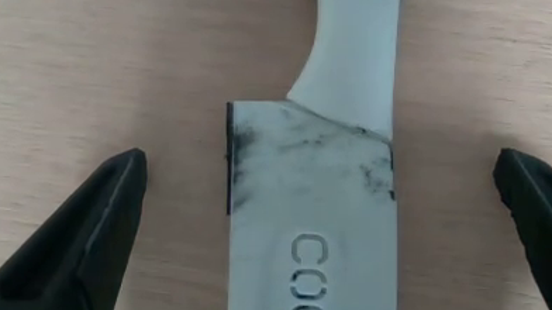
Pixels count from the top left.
<question>As seen in the photo, which lies farther from the camera: the surface at (297, 113) or the surface at (71, 144)?</question>
<answer>The surface at (71, 144).</answer>
<question>So how far away from us is the surface at (13, 21) in this picture in inches?</question>
<answer>6.4 inches.</answer>
<question>Tell me how far into the scene the surface at (135, 196) sits, measured from the camera. Answer in inches.</question>
<answer>5.1 inches.</answer>
<question>Say whether the surface at (430, 162) sits closer to the lens than the surface at (280, 274) does.</question>
<answer>Nope.</answer>
<question>Is the surface at (461, 169) at less than 3 inches from the camera?</question>
<answer>Nope.</answer>
